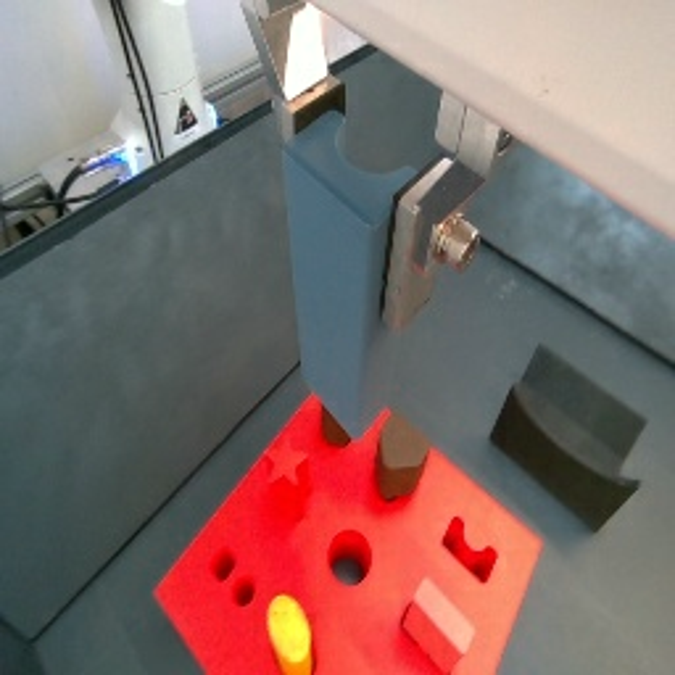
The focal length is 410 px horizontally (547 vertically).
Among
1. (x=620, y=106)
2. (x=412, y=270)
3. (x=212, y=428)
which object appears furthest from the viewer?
(x=212, y=428)

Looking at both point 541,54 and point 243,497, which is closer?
point 541,54

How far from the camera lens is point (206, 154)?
446 millimetres

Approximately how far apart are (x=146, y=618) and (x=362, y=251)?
36.3 centimetres

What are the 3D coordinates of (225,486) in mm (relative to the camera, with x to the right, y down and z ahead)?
(-108, 114, 427)

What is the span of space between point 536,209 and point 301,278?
541 mm

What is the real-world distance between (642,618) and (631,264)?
32.6 cm

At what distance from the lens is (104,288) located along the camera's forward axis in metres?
0.387

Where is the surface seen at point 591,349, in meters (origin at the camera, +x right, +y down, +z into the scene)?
(0.337, 0.009, 0.525)

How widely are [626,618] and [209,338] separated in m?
0.444

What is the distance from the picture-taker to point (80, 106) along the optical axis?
728mm

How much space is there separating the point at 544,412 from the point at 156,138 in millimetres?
572

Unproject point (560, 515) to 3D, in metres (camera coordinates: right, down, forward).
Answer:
(0.234, 0.133, 0.415)

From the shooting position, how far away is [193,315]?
0.433 m

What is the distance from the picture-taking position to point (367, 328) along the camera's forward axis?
139 millimetres

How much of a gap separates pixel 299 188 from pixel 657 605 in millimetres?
448

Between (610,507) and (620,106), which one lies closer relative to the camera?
(620,106)

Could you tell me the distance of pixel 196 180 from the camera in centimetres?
43.8

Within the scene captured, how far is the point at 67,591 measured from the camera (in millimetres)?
364

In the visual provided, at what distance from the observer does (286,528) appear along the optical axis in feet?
1.164

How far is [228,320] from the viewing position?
453 mm

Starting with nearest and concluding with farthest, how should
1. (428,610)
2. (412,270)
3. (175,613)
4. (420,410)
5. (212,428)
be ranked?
(412,270) → (428,610) → (175,613) → (212,428) → (420,410)

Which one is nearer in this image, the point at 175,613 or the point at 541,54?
the point at 541,54
